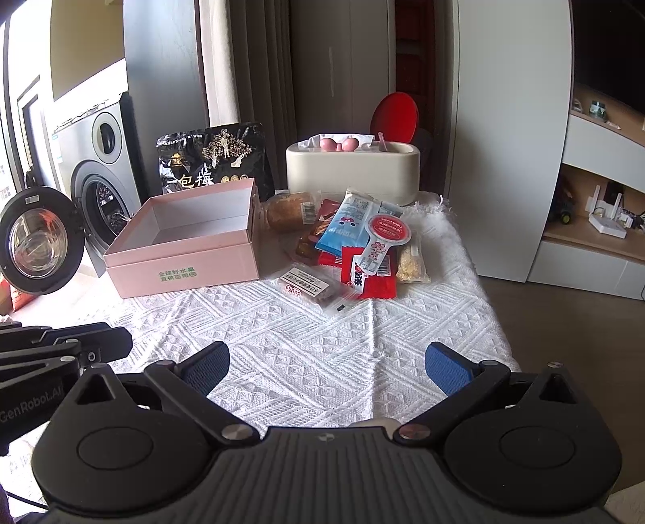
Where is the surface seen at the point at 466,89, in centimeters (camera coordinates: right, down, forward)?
(46.9, -61.4, 79.1)

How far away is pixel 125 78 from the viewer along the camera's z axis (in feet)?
2.054

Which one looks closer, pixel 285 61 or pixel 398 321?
pixel 398 321

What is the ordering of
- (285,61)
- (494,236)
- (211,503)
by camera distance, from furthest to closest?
(494,236) → (285,61) → (211,503)

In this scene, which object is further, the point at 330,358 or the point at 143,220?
the point at 143,220

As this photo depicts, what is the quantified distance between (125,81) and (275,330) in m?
0.927

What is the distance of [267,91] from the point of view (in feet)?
2.146

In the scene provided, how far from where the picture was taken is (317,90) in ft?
2.626

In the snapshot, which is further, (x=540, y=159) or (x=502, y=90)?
(x=540, y=159)

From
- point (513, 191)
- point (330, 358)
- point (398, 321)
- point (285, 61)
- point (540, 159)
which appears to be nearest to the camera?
point (330, 358)

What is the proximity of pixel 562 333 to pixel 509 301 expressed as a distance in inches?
10.90

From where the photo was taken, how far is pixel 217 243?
12.69 inches

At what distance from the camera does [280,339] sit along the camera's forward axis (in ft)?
0.928

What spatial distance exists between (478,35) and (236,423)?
1136 millimetres

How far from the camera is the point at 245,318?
30.7 centimetres

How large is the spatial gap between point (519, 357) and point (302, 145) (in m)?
0.941

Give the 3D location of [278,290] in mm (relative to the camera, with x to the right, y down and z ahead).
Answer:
(-55, 21, 342)

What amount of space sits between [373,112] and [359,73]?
0.434 feet

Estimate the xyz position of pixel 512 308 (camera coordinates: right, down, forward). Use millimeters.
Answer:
(742, 143, 1034)

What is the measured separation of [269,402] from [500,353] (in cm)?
21.6

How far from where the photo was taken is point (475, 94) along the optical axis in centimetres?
79.0

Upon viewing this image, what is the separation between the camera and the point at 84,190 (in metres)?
0.916

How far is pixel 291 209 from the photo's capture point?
0.435 metres
